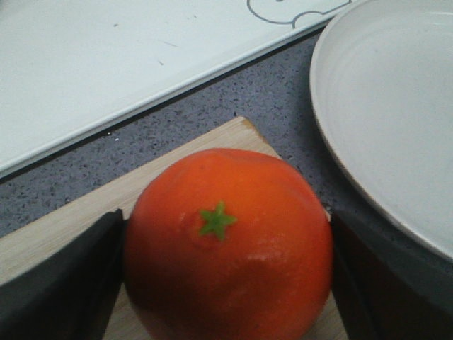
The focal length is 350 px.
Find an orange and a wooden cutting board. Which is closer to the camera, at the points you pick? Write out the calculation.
Orange: at (228, 244), depth ≈ 8.9 cm
Wooden cutting board: at (27, 246), depth ≈ 14.7 cm
Depths: 8.9 < 14.7
Answer: orange
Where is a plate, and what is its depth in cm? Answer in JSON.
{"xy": [381, 70], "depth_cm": 22.0}
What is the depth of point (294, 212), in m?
0.096
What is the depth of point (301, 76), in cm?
22.3
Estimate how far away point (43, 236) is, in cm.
14.9
